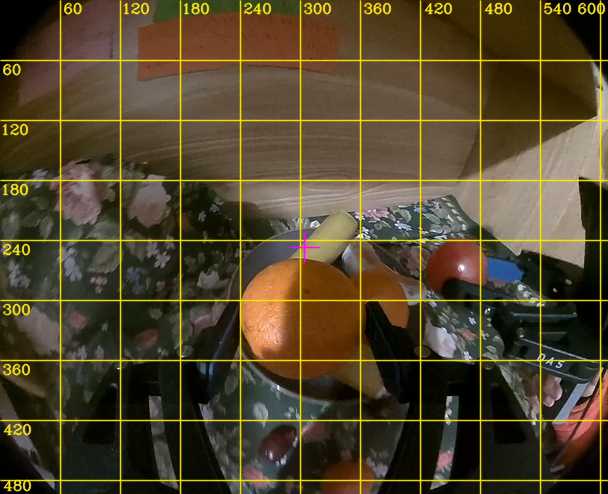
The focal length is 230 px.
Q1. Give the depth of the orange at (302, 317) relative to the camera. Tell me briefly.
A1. Close to 9.3 cm.

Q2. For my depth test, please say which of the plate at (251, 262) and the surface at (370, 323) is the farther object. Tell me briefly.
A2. Looks like the plate at (251, 262).

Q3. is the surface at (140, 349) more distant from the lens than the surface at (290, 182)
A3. no

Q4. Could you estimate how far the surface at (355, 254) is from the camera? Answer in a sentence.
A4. The surface at (355, 254) sits about 24.2 cm away.

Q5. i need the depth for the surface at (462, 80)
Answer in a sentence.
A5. I'd estimate 22.5 cm.

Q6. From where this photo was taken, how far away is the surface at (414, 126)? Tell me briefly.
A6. 27.2 cm, roughly.

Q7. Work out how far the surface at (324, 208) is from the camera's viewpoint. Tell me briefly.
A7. Depth: 32.3 cm.

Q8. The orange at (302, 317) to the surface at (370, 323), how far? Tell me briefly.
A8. Just about 3.4 cm.

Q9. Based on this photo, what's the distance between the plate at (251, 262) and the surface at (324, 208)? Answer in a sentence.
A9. I'd say 14.3 cm.

